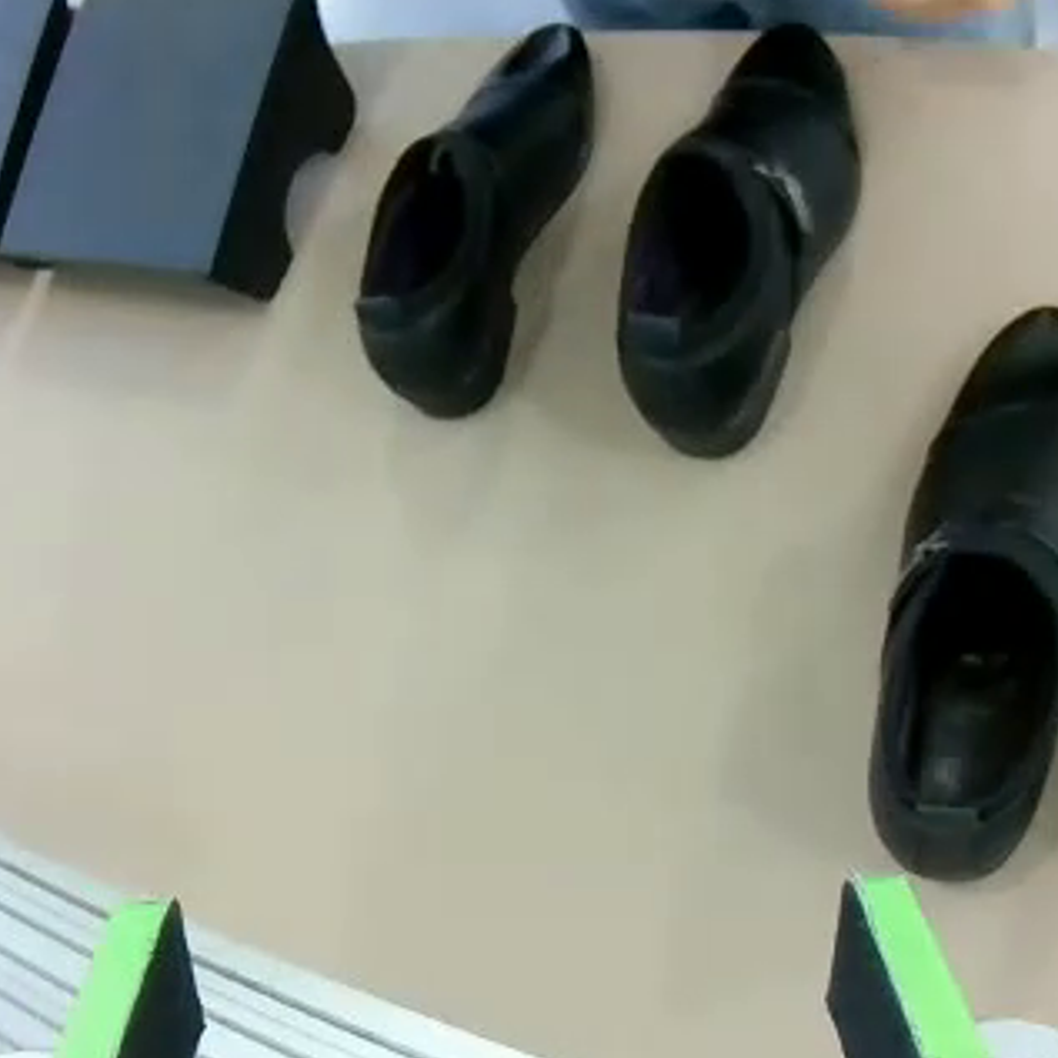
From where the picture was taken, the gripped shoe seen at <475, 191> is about 0.607 m away.
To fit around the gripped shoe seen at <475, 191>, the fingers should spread 0.087 m.
